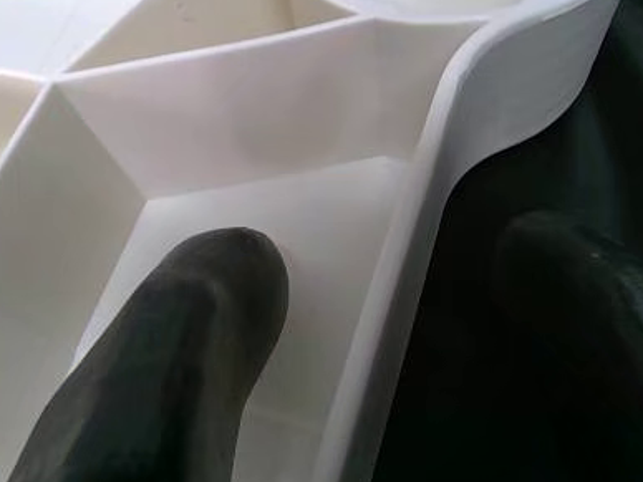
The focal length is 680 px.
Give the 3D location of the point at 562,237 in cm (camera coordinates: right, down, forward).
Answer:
(3.1, -0.1, 8.8)

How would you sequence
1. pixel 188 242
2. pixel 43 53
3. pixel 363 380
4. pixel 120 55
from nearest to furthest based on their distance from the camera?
1. pixel 363 380
2. pixel 188 242
3. pixel 120 55
4. pixel 43 53

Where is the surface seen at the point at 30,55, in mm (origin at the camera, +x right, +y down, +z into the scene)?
(-66, -42, 150)

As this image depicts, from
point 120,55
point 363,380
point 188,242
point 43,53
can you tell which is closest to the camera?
point 363,380

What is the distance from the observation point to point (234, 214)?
12.6 cm

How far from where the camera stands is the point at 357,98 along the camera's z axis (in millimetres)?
110

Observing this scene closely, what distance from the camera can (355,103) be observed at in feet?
0.366

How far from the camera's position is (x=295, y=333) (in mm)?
106

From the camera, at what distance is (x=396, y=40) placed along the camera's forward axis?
0.096 m

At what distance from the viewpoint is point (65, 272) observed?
0.116 m

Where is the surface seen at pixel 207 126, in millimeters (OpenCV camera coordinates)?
(-20, -20, 117)

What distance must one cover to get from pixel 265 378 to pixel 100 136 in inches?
2.04

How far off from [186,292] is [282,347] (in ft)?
0.111

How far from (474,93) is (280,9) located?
0.151ft

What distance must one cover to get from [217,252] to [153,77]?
0.119ft

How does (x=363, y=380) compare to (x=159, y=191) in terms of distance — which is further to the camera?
(x=159, y=191)

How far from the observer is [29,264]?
0.109 m

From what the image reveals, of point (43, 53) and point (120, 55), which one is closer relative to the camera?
point (120, 55)

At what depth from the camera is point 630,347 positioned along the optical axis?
0.066 m

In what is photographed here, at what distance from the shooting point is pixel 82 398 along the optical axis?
2.44 inches

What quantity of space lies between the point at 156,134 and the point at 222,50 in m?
0.024

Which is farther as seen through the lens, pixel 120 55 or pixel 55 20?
pixel 55 20

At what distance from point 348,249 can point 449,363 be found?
0.027 metres
